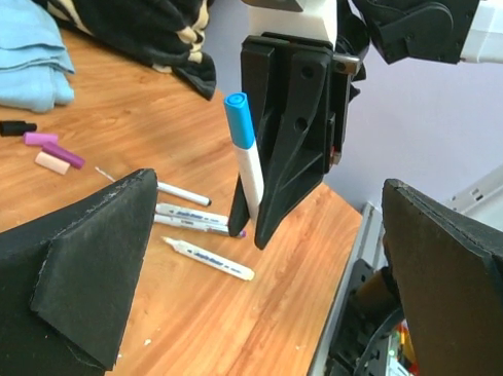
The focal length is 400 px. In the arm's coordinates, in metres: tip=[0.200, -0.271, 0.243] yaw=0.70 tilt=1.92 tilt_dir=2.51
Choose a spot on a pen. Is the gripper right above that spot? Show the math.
Pen: at (188, 250)
Where the gripper would land: below the image
Gap right in the image ~ 0.044 m
Gap up in the image ~ 0.195 m
Image right, in the arm's axes = (cos(yaw), sin(yaw)) = (cos(0.70), sin(0.70)) = (0.765, 0.644)
Image up, in the arm's axes = (-sin(yaw), cos(yaw)) = (-0.644, 0.765)
Move = gap right * image right + gap up * image up = 0.044 * (0.765, 0.644) + 0.195 * (-0.644, 0.765) = (-0.092, 0.178) m
New position = tip + move = (0.200, -0.271) + (-0.092, 0.178) = (0.108, -0.093) m
Length of the move = sqrt((-0.092)**2 + 0.178**2) = 0.200 m
Lined up (within 0.02 m)? 0.200 >= 0.02, so no
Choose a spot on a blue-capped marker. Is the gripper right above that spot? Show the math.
Blue-capped marker: at (237, 106)
Where the gripper would land: below the image
Gap right in the image ~ -0.017 m
Gap up in the image ~ 0.059 m
Image right, in the arm's axes = (cos(yaw), sin(yaw)) = (cos(0.70), sin(0.70)) = (0.765, 0.644)
Image up, in the arm's axes = (-sin(yaw), cos(yaw)) = (-0.644, 0.765)
Move = gap right * image right + gap up * image up = -0.017 * (0.765, 0.644) + 0.059 * (-0.644, 0.765) = (-0.051, 0.034) m
New position = tip + move = (0.200, -0.271) + (-0.051, 0.034) = (0.149, -0.237) m
Length of the move = sqrt((-0.051)**2 + 0.034**2) = 0.061 m
Lined up (within 0.02 m)? 0.061 >= 0.02, so no
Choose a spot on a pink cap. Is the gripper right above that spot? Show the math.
Pink cap: at (31, 139)
Where the gripper would land: below the image
Gap right in the image ~ -0.148 m
Gap up in the image ~ 0.228 m
Image right, in the arm's axes = (cos(yaw), sin(yaw)) = (cos(0.70), sin(0.70)) = (0.765, 0.644)
Image up, in the arm's axes = (-sin(yaw), cos(yaw)) = (-0.644, 0.765)
Move = gap right * image right + gap up * image up = -0.148 * (0.765, 0.644) + 0.228 * (-0.644, 0.765) = (-0.260, 0.079) m
New position = tip + move = (0.200, -0.271) + (-0.260, 0.079) = (-0.060, -0.192) m
Length of the move = sqrt((-0.260)**2 + 0.079**2) = 0.272 m
Lined up (within 0.02 m)? 0.272 >= 0.02, so no
